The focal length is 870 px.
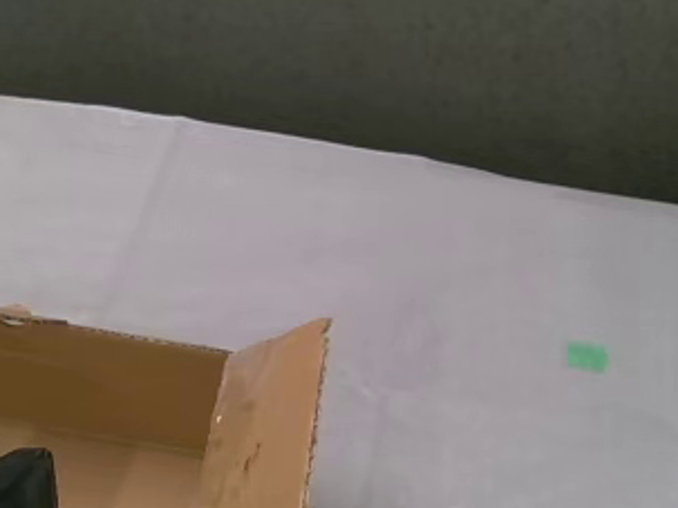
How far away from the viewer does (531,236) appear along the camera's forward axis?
577mm

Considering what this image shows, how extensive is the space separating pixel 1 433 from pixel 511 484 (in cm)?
27.4

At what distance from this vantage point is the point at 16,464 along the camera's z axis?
9.6 centimetres

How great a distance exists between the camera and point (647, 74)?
2.415ft

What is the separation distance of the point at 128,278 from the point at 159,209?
0.061m

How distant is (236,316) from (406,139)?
35.9 cm

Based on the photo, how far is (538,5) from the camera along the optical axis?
71.1cm

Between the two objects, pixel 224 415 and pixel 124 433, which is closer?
pixel 224 415

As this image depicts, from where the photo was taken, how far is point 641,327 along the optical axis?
53.2 cm

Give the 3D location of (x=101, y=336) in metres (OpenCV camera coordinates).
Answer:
(-0.108, 0.037, 0.388)

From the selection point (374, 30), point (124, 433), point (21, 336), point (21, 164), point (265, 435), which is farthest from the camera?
point (374, 30)

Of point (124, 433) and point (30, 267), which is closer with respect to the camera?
point (124, 433)

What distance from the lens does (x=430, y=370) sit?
1.654ft

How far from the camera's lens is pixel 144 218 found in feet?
1.872

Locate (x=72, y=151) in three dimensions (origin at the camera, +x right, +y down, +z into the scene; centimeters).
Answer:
(-18.7, -7.2, 60.9)

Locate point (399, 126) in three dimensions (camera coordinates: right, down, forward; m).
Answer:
(0.054, -0.115, 0.816)

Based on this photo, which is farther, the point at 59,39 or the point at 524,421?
the point at 59,39

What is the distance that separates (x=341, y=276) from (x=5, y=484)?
458mm

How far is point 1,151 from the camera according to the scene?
0.605 metres

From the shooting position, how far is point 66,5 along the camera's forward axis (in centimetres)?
77.8

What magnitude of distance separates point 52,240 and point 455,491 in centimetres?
29.6

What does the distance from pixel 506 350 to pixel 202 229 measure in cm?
20.7

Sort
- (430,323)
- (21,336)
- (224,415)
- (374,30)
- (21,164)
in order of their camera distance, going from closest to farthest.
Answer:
(224,415) → (21,336) → (430,323) → (21,164) → (374,30)
